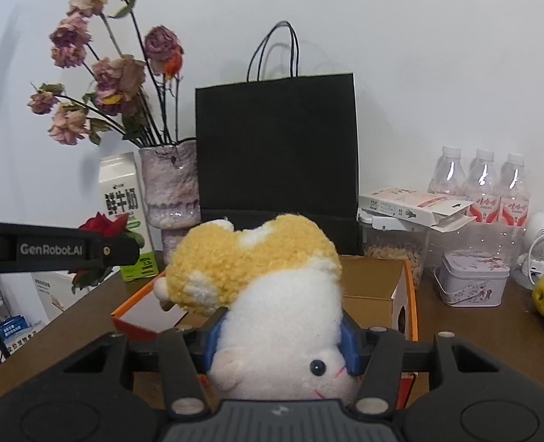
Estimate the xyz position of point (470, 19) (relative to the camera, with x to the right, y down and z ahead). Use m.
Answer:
(0.325, -0.345, 0.361)

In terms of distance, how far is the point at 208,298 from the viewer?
141 mm

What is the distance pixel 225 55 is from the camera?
1.701ft

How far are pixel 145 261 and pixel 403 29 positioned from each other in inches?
23.93

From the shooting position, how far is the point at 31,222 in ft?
2.902

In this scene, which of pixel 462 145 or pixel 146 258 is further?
pixel 146 258

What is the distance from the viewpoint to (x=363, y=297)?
44.2 centimetres

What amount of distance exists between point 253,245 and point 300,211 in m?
0.310

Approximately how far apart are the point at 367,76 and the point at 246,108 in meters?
0.208

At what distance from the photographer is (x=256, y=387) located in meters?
0.086

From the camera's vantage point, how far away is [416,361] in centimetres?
8.2

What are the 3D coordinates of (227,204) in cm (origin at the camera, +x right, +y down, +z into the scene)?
(-6.9, -2.5, 48.9)

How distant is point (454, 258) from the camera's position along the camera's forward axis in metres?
0.410

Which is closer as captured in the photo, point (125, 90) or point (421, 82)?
point (125, 90)

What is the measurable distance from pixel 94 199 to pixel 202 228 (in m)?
0.716

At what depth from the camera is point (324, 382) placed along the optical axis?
0.292ft

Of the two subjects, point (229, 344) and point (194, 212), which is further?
point (194, 212)

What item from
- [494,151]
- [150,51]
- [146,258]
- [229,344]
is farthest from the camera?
[146,258]

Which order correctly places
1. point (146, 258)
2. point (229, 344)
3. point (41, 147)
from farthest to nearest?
point (41, 147) > point (146, 258) > point (229, 344)

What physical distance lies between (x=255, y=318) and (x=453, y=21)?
1.795ft

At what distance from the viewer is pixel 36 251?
10.1cm

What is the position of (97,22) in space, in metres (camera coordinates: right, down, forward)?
(-0.427, -0.492, 0.563)

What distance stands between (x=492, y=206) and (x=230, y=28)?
0.546 metres
